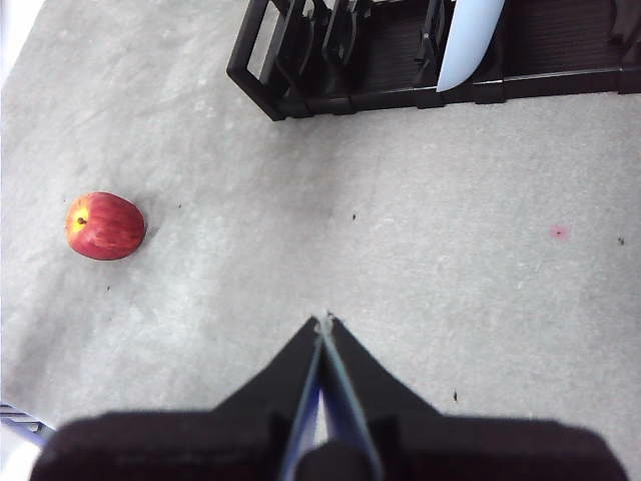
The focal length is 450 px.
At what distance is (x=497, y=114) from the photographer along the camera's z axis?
14.40 inches

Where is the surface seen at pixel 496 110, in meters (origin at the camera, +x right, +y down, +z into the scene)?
(0.136, -0.104, 0.367)

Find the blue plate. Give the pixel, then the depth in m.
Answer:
(470, 41), 0.274 m

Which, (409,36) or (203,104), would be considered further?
(203,104)

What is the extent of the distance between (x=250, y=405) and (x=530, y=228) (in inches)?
11.54

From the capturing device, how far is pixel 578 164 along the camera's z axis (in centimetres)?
32.4

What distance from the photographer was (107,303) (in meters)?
0.50

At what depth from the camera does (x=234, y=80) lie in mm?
425

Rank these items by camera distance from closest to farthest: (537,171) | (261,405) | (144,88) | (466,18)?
(261,405) → (466,18) → (537,171) → (144,88)

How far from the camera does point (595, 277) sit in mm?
296

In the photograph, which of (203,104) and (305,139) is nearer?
(305,139)

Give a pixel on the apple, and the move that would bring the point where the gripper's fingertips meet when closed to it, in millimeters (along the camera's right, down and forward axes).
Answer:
(105, 226), offset (-227, -38, 328)

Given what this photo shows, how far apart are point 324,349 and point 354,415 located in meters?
0.03

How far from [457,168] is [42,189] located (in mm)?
573

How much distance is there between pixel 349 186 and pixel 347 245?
0.183 feet

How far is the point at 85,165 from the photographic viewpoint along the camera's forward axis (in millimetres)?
608

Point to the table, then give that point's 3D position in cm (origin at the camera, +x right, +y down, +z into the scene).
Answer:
[401,261], at (5.8, 1.8, 36.1)

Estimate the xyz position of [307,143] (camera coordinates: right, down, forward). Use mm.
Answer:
(-20, -94, 446)

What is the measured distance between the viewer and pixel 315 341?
0.11 metres

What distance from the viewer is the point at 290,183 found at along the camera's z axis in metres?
0.44
